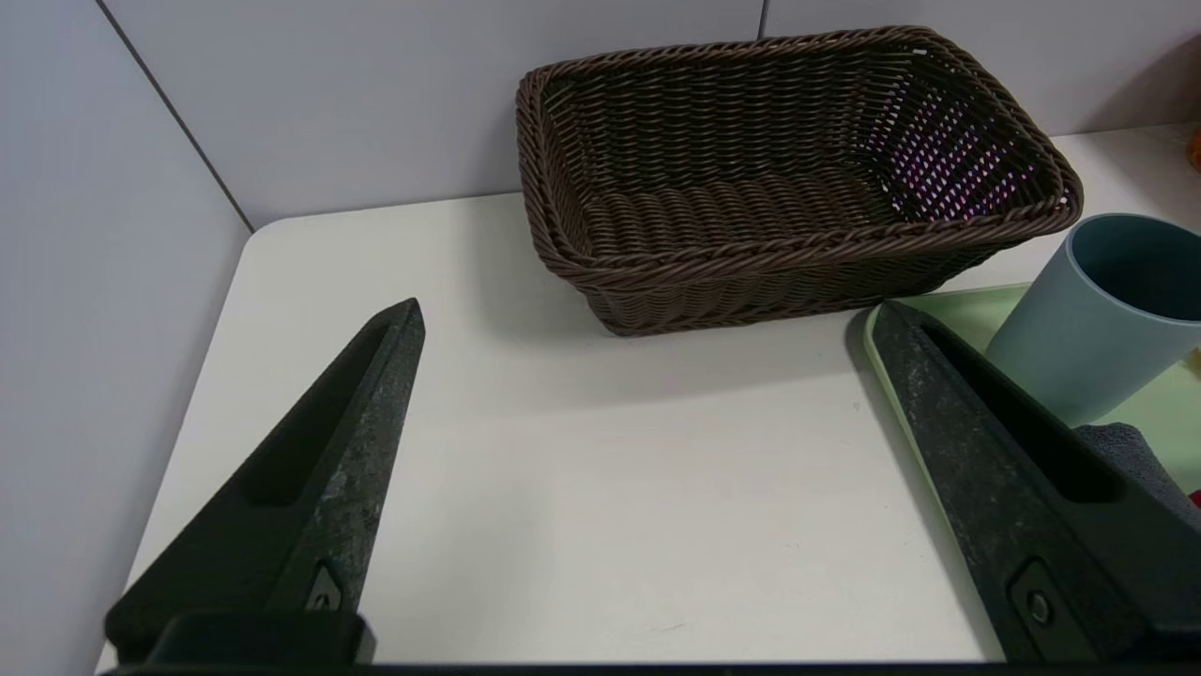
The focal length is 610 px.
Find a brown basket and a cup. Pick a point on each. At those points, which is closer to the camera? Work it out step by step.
Brown basket: at (769, 179), depth ≈ 46.7 cm
Cup: at (1102, 325), depth ≈ 27.1 cm
Depths: 27.1 < 46.7
Closer: cup
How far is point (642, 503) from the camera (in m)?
0.326
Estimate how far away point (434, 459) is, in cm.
34.8
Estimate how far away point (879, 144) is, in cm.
45.4
